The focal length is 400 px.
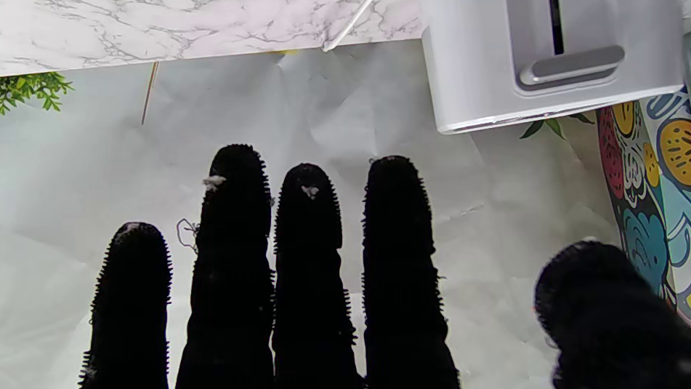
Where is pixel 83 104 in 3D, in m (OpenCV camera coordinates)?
(-0.470, -0.162, 0.670)

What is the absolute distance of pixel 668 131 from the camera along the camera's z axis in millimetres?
1191

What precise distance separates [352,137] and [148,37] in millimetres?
477

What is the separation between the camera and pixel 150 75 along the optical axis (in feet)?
2.402

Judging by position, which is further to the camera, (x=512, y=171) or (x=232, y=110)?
(x=512, y=171)

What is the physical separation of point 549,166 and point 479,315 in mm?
414

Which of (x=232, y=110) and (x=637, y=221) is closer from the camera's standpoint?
(x=232, y=110)

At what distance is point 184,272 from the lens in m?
0.733

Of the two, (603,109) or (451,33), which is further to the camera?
(603,109)

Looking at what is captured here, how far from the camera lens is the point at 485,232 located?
3.014 ft

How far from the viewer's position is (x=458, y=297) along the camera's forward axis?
0.882 m

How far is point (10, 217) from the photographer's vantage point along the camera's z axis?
0.625 m

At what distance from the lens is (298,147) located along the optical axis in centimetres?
82.5

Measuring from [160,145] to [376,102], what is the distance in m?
0.458

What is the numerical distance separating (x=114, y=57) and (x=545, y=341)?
100.4cm

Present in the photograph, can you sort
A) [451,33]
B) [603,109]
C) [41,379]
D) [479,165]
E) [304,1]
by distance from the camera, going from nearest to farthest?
[451,33]
[304,1]
[41,379]
[479,165]
[603,109]

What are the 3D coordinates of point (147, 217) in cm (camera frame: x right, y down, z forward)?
(-38.5, 4.4, 73.9)

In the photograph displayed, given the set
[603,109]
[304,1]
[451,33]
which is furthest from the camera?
[603,109]

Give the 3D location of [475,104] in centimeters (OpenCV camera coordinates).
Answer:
(7.8, -5.4, 24.8)

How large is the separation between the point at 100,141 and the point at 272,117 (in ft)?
1.097

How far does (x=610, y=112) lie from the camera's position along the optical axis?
1.152m

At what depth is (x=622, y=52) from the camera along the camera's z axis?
0.215 m

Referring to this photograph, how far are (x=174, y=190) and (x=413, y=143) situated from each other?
1.657 ft
